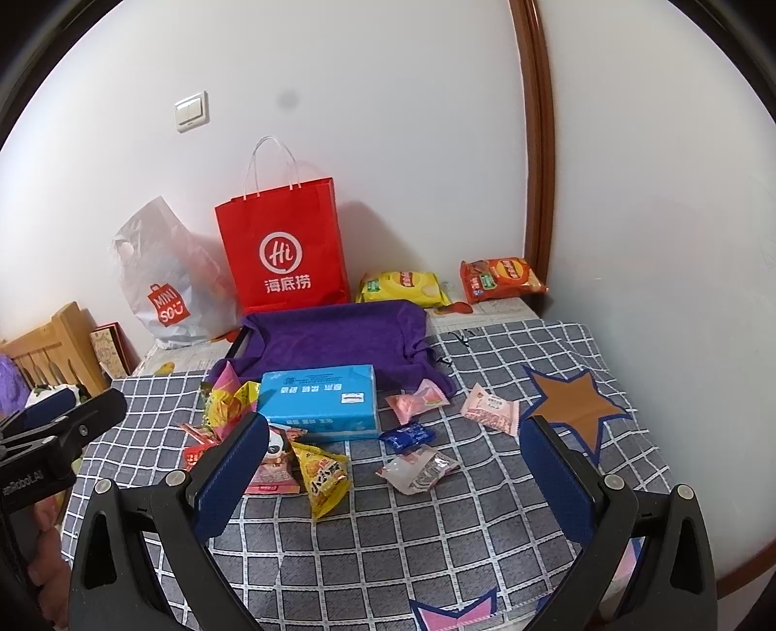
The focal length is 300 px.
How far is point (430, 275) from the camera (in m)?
0.656
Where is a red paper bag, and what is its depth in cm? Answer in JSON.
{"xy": [281, 235], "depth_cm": 50.3}
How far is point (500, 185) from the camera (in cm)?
62.6
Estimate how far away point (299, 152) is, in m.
0.539
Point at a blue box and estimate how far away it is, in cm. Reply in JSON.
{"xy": [332, 402], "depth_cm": 33.5}
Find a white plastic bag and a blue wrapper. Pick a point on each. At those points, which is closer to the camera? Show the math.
White plastic bag: pixel (179, 292), depth: about 48.2 cm
Blue wrapper: pixel (411, 435), depth: about 32.0 cm
Compare the depths: 32.0 < 48.2
Closer: blue wrapper
